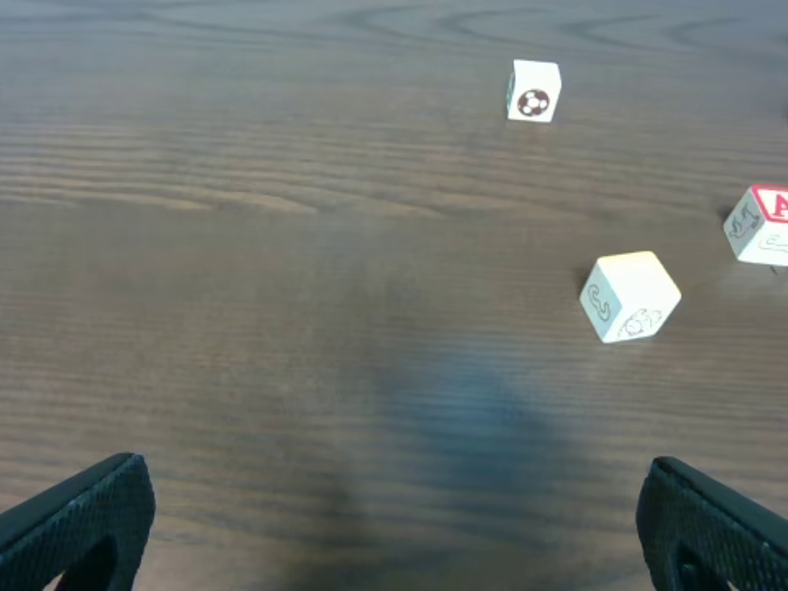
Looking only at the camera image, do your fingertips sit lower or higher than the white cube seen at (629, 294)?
In the camera image, the fingertips appear lower than the white cube seen at (629, 294).
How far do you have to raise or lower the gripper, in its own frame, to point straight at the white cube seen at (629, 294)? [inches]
The TCP, moving up or down in the tool frame to center on the white cube seen at (629, 294), needs to go 1.3 in down.
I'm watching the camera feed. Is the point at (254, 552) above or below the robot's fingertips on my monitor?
In the picture, the point at (254, 552) is below the robot's fingertips.
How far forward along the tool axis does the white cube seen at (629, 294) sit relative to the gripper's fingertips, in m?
The white cube seen at (629, 294) is 0.144 m ahead.
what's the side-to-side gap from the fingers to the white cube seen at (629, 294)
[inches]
It comes to 4.2 in to the right.
